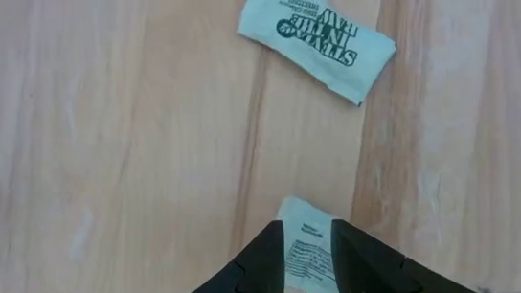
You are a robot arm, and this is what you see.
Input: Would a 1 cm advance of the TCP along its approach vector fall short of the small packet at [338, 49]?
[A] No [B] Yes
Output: [B]
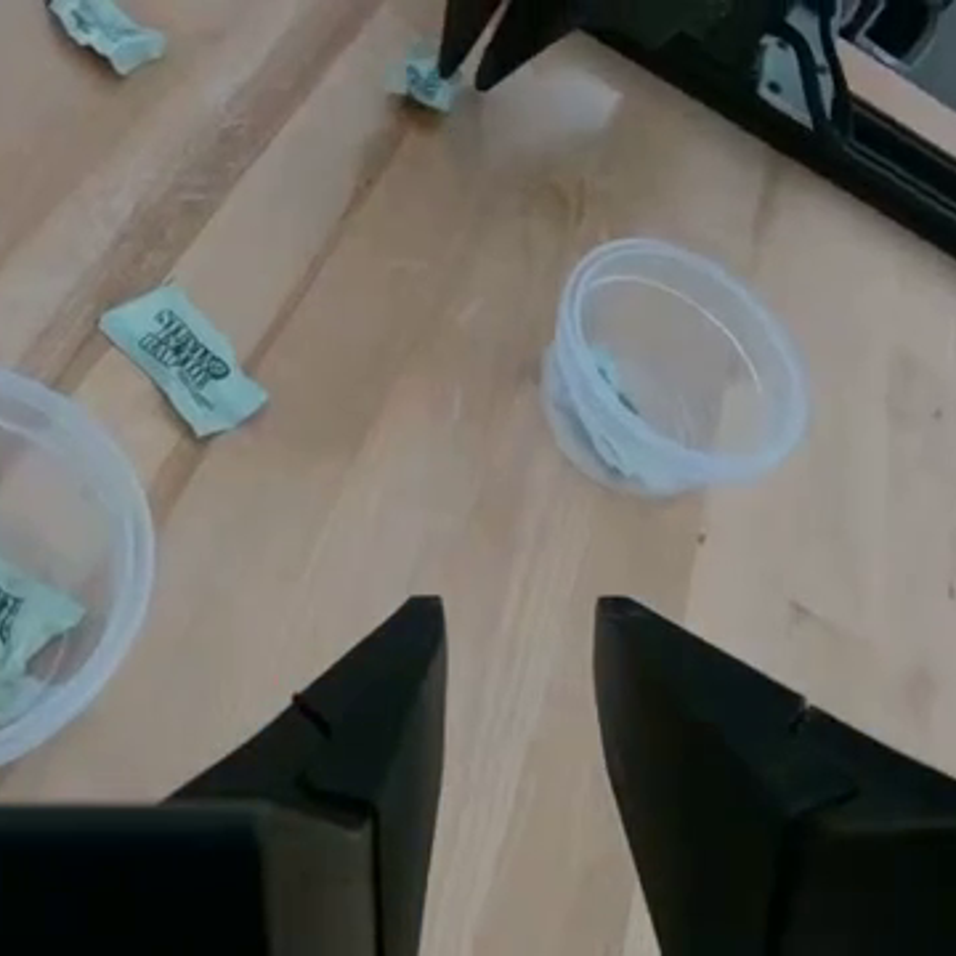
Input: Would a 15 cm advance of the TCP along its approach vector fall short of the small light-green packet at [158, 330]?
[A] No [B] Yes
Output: [B]
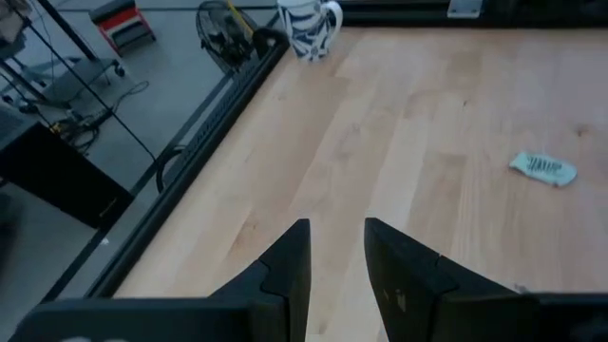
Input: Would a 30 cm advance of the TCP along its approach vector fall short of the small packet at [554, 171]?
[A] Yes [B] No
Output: [B]
